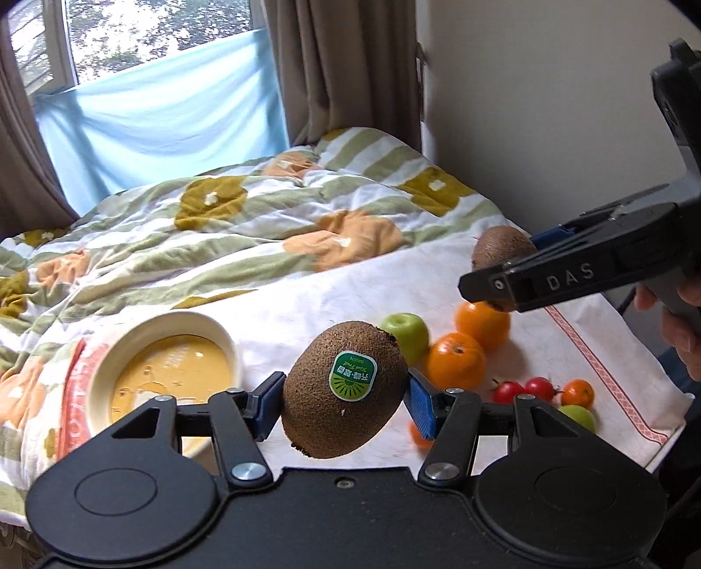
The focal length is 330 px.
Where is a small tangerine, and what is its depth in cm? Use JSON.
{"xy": [579, 392], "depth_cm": 25.0}
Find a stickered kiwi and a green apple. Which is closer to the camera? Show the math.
Stickered kiwi: pixel (344, 390), depth: about 12.2 cm
Green apple: pixel (405, 331), depth: about 30.0 cm
Depths: 12.2 < 30.0
Closer to the camera: stickered kiwi
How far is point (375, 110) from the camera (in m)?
1.237
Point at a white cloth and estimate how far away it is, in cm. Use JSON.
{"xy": [315, 298], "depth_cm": 40.1}
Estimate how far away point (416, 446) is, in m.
0.264
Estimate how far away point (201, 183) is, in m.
0.960
